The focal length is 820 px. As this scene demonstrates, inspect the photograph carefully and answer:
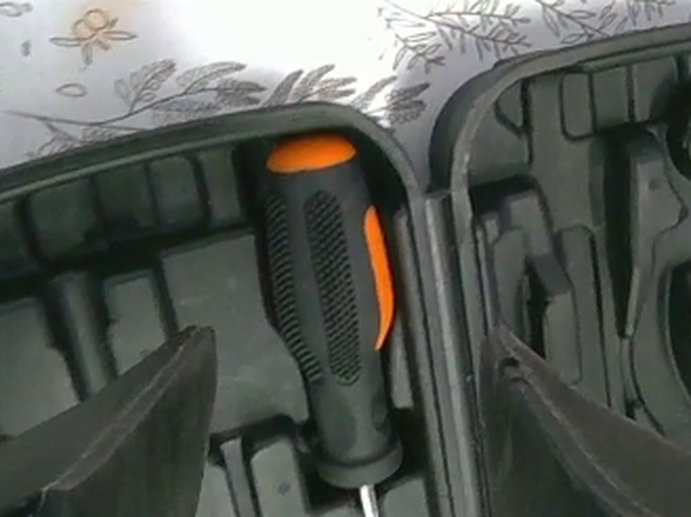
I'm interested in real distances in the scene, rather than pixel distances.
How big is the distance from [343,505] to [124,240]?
0.319ft

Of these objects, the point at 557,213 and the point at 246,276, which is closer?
the point at 246,276

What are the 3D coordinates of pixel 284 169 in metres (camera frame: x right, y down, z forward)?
(-0.015, -0.022, 0.199)

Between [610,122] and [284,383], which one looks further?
[610,122]

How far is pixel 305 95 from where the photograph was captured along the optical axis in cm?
22.5

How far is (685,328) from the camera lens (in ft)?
0.882

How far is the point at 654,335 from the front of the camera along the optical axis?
0.899 ft

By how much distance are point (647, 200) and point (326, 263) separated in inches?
4.13

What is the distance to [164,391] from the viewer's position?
0.372 feet

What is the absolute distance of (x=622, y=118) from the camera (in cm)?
25.0

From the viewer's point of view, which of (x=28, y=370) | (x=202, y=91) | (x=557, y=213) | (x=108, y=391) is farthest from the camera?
(x=557, y=213)

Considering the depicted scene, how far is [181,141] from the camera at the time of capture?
0.188m

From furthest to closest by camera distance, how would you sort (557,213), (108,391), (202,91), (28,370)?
(557,213) → (202,91) → (28,370) → (108,391)

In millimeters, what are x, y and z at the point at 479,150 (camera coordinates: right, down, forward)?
(38, -31, 232)

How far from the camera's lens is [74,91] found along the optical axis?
0.675 feet

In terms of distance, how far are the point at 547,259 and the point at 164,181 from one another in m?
0.107

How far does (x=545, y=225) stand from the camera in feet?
0.759

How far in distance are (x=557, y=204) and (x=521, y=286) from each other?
31 mm

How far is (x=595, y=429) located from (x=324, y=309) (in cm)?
12.0

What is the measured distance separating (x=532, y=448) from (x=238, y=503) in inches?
5.41

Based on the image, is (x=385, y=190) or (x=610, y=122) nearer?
(x=385, y=190)

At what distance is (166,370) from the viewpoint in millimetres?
120

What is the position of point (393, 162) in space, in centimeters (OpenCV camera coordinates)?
(1.2, -2.4, 20.2)
